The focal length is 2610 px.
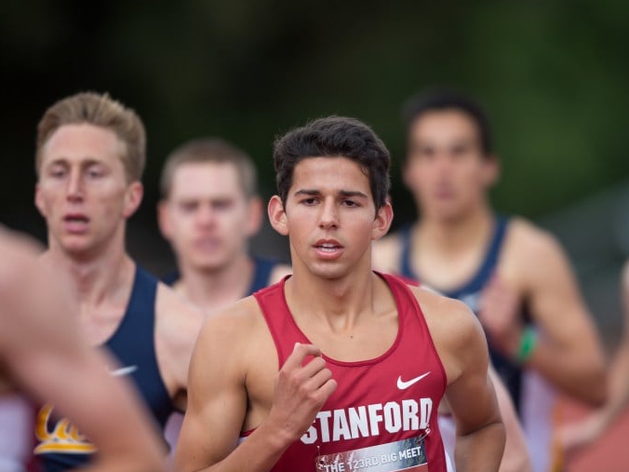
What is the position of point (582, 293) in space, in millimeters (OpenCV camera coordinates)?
(3602, 774, 34988)

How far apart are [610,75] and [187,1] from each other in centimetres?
604

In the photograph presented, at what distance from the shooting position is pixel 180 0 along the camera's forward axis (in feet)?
121

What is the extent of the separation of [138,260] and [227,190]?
72.8ft

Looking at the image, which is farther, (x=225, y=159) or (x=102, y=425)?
(x=225, y=159)

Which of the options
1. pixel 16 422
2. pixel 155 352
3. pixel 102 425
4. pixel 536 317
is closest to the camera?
pixel 102 425

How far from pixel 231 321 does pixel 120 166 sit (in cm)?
234

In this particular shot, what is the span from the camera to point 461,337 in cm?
759

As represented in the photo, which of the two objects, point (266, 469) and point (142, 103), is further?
point (142, 103)

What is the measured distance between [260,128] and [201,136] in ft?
3.34

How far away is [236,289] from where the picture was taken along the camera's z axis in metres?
12.5

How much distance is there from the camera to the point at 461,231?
1410cm

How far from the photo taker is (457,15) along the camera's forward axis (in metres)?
38.2

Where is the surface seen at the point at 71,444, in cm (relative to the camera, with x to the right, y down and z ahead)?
(-81, 69, 864)

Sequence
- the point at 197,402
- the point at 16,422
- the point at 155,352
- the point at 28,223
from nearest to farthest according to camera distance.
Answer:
the point at 16,422 < the point at 197,402 < the point at 155,352 < the point at 28,223

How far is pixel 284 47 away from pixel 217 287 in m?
26.4

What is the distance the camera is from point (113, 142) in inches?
382

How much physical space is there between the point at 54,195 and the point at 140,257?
26079 mm

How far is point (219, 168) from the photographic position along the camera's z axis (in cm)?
1317

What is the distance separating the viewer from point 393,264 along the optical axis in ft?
46.6

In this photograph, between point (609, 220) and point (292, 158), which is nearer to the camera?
point (292, 158)

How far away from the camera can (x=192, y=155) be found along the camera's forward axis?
1343cm

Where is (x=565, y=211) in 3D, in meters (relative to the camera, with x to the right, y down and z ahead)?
(3.44, -0.33, 35.80)
